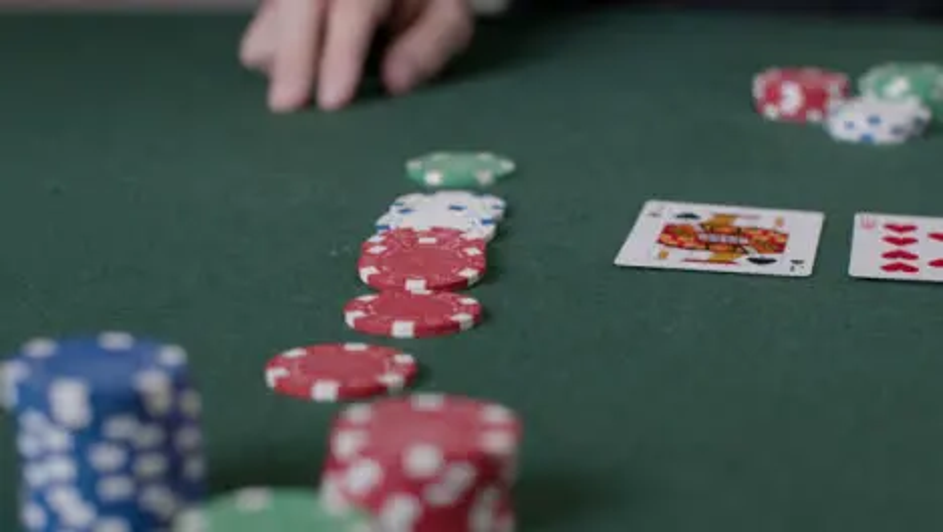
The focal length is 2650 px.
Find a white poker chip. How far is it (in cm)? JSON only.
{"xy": [440, 222], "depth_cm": 83.7}
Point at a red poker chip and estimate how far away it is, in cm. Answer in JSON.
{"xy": [426, 428], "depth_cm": 61.4}
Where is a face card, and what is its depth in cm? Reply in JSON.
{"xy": [722, 238], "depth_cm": 82.7}
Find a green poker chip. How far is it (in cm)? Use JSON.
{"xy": [460, 168], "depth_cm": 90.4}
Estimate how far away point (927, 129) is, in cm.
98.4
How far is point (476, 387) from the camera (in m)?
0.707
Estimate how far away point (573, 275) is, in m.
0.796
